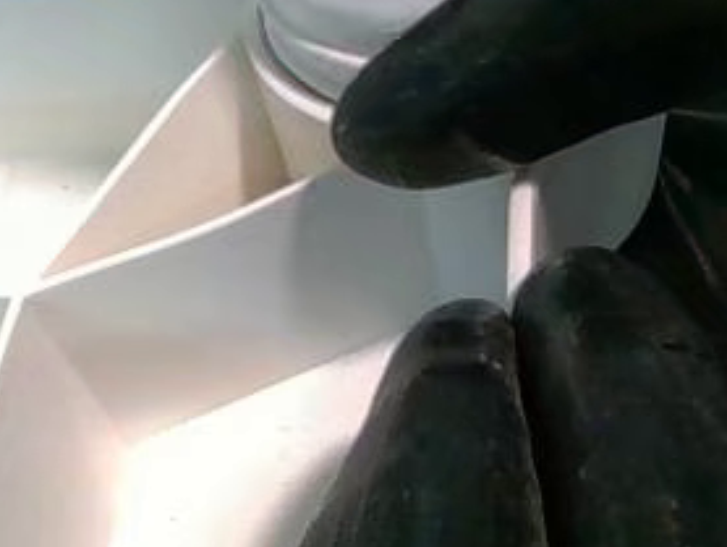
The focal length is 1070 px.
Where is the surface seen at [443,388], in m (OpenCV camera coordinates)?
(0.006, 0.008, 0.074)

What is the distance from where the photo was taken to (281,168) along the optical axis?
0.164m

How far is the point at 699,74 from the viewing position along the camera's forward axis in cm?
9.0

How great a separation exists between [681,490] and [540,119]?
1.65 inches

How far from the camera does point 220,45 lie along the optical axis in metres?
0.157

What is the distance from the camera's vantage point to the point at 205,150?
15.6 cm

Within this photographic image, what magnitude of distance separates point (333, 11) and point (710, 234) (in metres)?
0.063

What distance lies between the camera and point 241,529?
14.4 centimetres

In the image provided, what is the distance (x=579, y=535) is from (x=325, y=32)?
69 millimetres

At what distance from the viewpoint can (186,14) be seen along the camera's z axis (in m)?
0.152

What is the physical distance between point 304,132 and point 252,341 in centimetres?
3.0

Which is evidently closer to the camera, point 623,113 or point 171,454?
point 623,113

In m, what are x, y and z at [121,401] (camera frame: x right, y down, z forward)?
(-0.034, 0.018, 0.151)

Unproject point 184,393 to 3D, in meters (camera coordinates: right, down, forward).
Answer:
(-0.025, 0.017, 0.153)

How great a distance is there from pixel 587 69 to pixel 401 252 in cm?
5.6

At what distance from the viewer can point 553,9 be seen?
0.085 meters

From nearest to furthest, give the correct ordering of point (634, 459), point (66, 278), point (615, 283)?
point (634, 459) < point (615, 283) < point (66, 278)

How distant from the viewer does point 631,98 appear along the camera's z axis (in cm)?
9.2

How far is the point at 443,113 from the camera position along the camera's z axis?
92mm

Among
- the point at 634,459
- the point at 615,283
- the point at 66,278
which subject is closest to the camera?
the point at 634,459

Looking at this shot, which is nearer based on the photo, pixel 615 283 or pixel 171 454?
pixel 615 283
